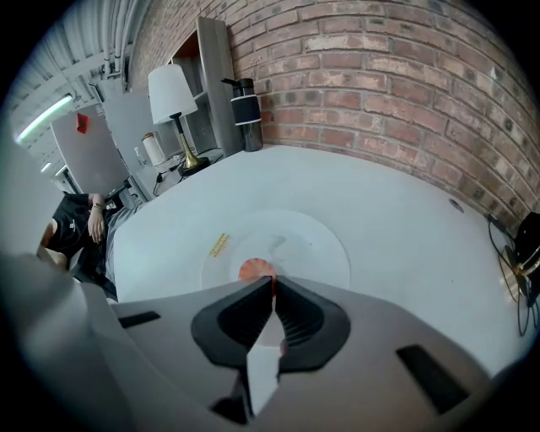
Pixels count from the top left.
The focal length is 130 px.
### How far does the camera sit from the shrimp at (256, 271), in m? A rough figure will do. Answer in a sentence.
The shrimp at (256, 271) appears at a camera distance of 0.12 m.

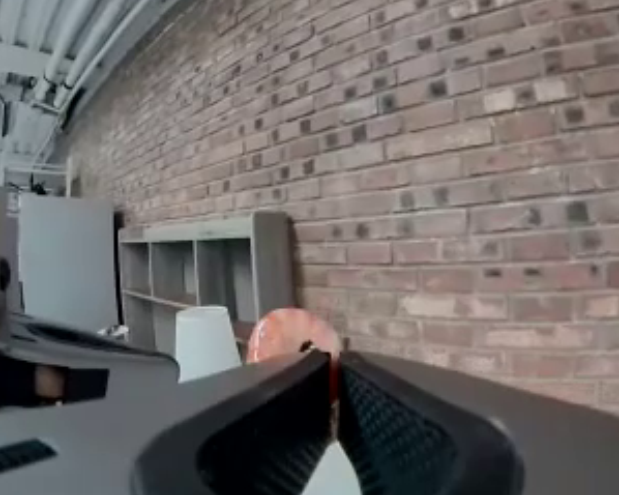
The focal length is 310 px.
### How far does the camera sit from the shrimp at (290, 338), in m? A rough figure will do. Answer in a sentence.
The shrimp at (290, 338) appears at a camera distance of 0.12 m.

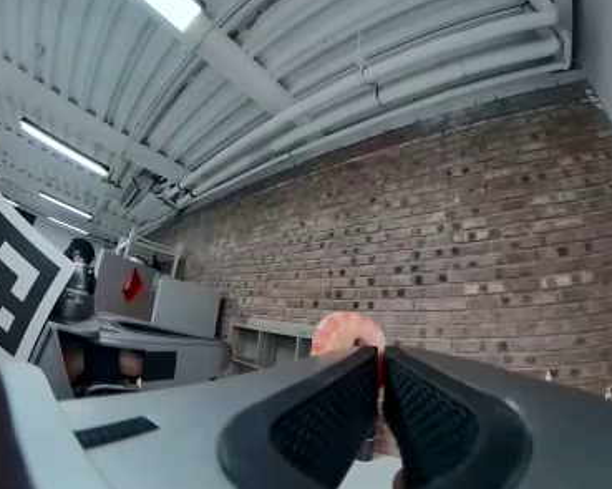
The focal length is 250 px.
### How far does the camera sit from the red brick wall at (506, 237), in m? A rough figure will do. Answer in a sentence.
The red brick wall at (506, 237) appears at a camera distance of 0.81 m.

